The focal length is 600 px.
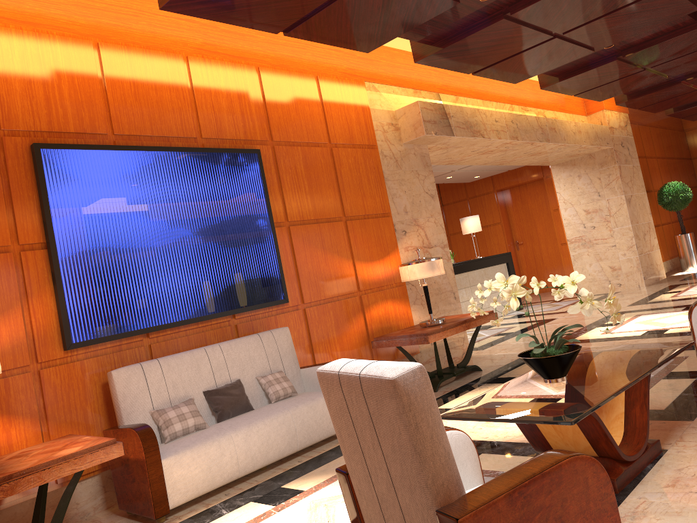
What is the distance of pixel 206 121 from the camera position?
17.5 feet

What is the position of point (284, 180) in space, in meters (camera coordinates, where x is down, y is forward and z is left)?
(-0.55, 5.86, 0.62)

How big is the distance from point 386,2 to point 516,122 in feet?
15.7

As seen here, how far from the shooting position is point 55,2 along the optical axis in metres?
4.58

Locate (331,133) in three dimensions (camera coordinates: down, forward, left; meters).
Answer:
(-1.11, 6.47, 0.18)

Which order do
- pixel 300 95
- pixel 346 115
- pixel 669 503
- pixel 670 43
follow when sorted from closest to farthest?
pixel 669 503
pixel 300 95
pixel 346 115
pixel 670 43

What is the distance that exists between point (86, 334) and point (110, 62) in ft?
7.03

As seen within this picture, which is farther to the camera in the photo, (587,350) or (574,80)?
(574,80)

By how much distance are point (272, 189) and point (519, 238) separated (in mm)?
10497

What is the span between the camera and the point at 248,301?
522cm

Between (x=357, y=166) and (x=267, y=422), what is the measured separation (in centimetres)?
322

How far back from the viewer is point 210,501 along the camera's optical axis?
3.89m

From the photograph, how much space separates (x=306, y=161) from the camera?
612cm

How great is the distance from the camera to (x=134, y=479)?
12.3 ft

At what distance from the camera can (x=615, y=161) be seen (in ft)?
38.2

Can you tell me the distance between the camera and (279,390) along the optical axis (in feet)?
15.5

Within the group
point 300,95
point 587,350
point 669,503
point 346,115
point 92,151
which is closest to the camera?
point 669,503

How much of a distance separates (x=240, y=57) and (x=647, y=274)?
30.6ft

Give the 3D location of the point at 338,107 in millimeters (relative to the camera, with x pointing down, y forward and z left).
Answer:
(-1420, 6622, 108)

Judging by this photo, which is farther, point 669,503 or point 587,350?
point 587,350

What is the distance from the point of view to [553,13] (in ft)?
18.4

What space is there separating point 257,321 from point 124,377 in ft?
4.63

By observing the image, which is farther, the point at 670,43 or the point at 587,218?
the point at 587,218
